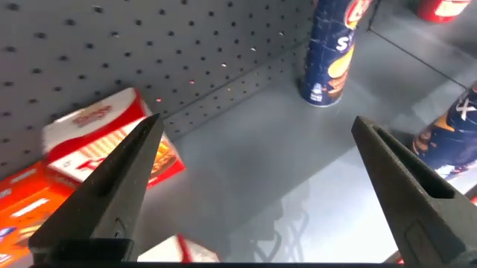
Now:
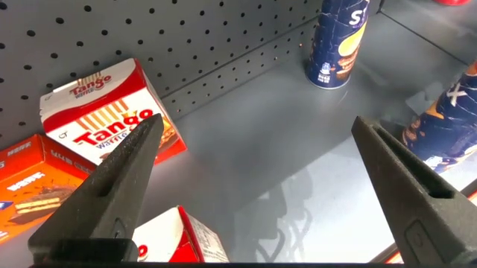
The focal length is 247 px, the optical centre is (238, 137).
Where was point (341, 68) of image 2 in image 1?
[332, 87]
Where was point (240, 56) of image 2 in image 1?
[235, 78]
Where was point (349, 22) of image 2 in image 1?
[337, 48]
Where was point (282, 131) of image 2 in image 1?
[277, 149]
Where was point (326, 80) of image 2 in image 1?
[319, 99]
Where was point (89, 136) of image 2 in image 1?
[92, 163]
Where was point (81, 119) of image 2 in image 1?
[84, 148]
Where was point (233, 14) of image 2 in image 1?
[227, 41]
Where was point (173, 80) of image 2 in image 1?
[171, 104]
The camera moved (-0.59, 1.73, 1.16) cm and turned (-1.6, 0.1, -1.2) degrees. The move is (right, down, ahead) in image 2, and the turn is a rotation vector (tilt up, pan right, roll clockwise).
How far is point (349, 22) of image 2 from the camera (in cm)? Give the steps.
Match in image 1: (337, 48)
Lens distortion: small
Without the rotation = (337, 48) rotated by (1.6, -0.1, 1.2) degrees = (339, 42)
Shift in y = 42 - 22 = 20 px
Pixels from centre = 42 - 137 = -95 px
Depth = (focal length * move down - pixels from centre * move ahead) / shift = (247 * 1.73 - (-95) * 1.16) / 20 = (427.31 - (-110.2)) / 20 = 537.51 / 20 = 26.9 cm
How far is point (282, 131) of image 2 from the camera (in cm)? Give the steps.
Match in image 1: (277, 149)
Lens distortion: small
Without the rotation = (277, 149) rotated by (1.6, -0.1, 1.2) degrees = (276, 143)
Shift in y = 143 - 131 = 12 px
Pixels from centre = 143 - 137 = 6 px
Depth = (focal length * move down - pixels from centre * move ahead) / shift = (247 * 1.73 - 6 * 1.16) / 12 = (427.31 - 6.96) / 12 = 420.35 / 12 = 35.0 cm
